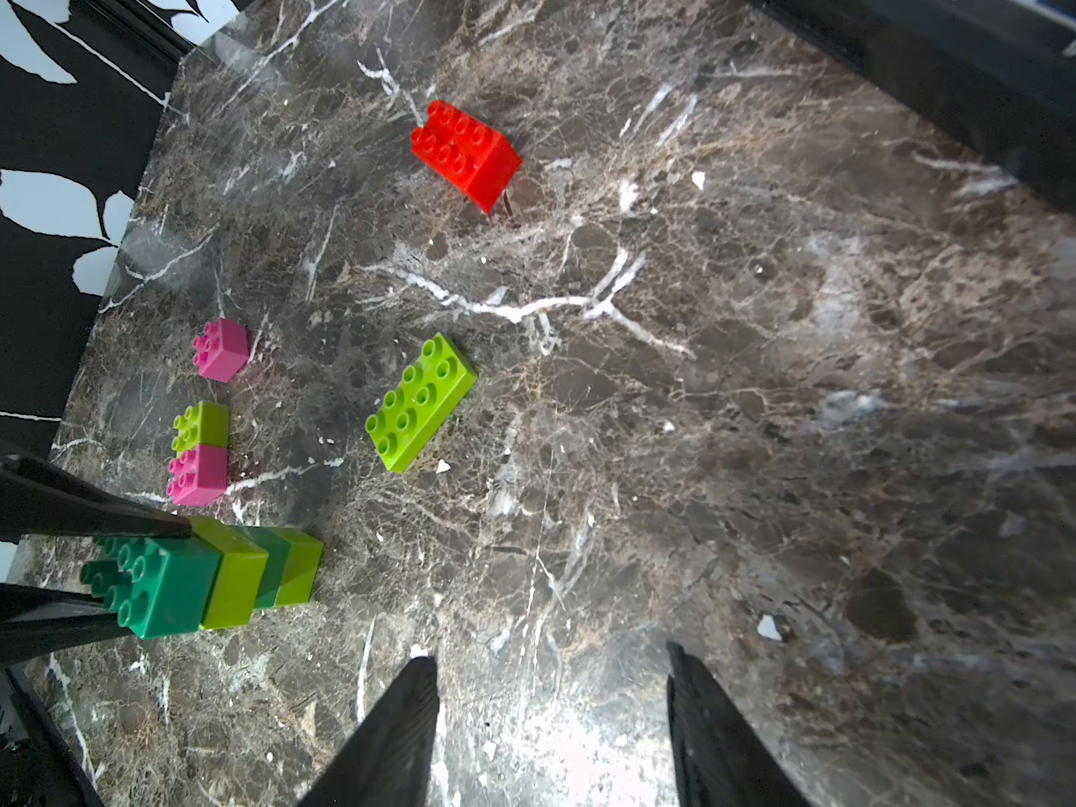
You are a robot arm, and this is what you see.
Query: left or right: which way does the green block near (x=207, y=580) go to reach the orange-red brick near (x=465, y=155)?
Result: right
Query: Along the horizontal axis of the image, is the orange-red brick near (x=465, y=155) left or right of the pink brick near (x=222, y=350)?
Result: right
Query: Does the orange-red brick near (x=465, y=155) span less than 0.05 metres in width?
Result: yes
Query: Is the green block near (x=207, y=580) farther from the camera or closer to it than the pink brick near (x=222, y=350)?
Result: closer
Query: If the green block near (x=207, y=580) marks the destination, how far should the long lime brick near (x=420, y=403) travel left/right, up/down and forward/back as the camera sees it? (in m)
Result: 0.082 metres left; 0.071 metres down; 0.030 metres back
